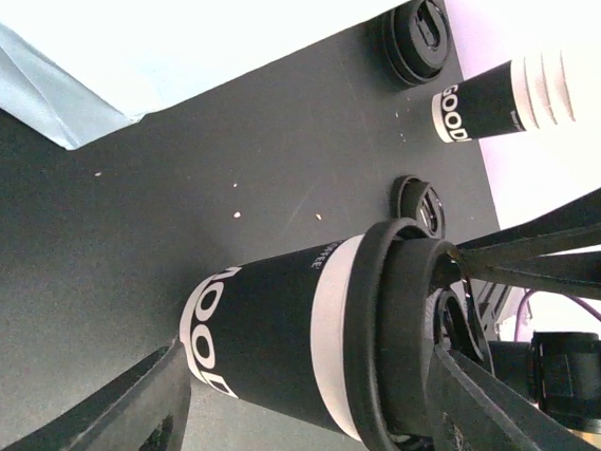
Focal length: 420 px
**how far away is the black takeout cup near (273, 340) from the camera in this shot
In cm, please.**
approx. 14.8 centimetres

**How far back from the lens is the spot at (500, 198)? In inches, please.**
approx. 27.2 inches

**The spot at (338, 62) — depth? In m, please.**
approx. 0.346 metres

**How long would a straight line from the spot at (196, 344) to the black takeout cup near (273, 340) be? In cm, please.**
approx. 5.1 centimetres

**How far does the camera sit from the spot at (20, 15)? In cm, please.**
approx. 11.1 centimetres

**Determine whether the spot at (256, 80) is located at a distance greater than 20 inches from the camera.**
no

